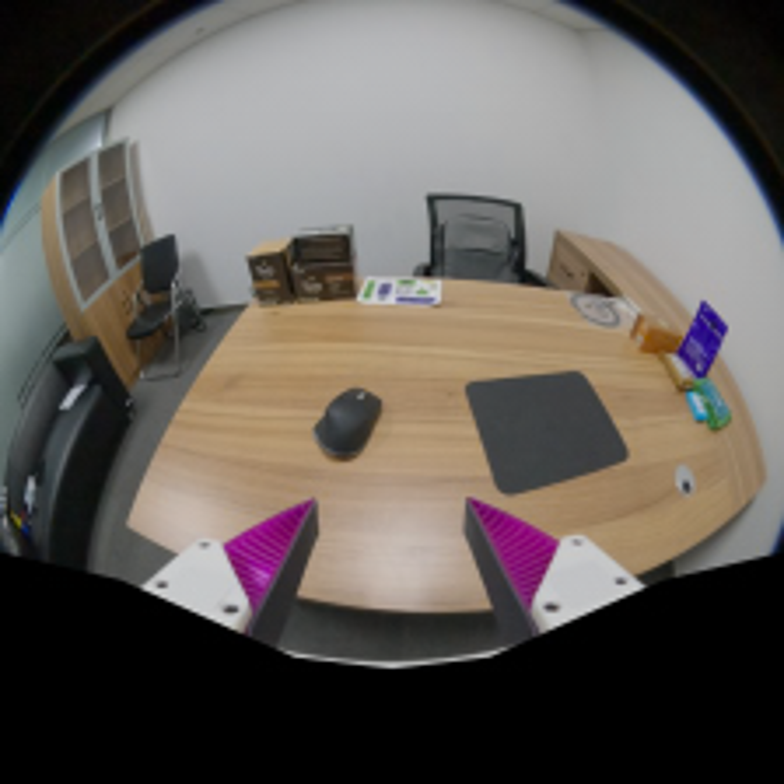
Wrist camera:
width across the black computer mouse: 6.2 cm
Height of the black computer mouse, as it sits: 4.7 cm
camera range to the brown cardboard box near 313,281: 66.9 cm
